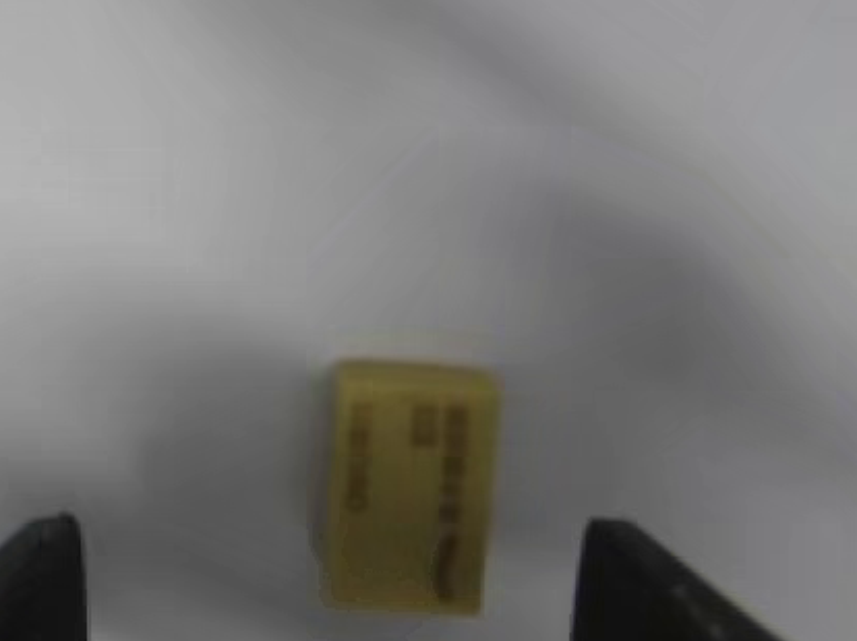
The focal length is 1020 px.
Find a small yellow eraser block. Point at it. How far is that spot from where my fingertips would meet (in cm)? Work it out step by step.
Where the fingertips would meet: pixel (330, 621), depth ~ 12.0 cm
Small yellow eraser block: pixel (415, 424), depth ~ 13.4 cm
Forward = object depth - fingertip depth = 13.4 - 12.0 = 1.4 cm
Right of the fingertips ~ 1.2 cm
Down from the fingertips ~ -2.2 cm
Total distance = sqrt(forward**2 + right**2 + down**2) = sqrt(1.4**2 + 1.2**2 + (-2.2)**2) = 2.9 cm
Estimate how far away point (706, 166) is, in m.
0.138
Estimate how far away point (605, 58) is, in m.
0.134
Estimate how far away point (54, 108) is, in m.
0.133
